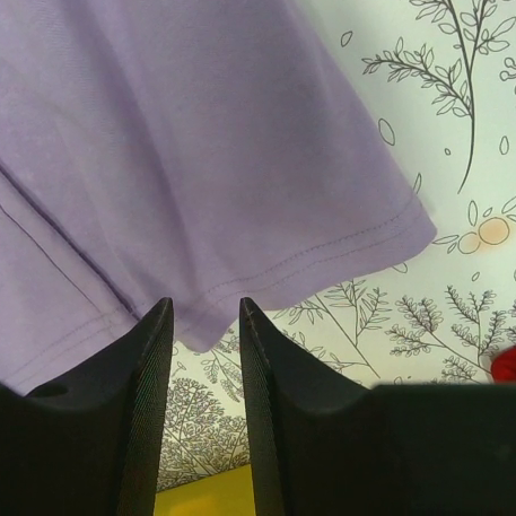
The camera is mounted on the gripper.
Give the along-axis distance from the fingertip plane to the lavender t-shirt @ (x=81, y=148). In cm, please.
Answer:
5.6 cm
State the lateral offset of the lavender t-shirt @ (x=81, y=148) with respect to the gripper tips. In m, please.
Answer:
0.047 m to the left
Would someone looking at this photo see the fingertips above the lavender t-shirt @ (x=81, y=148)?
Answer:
no
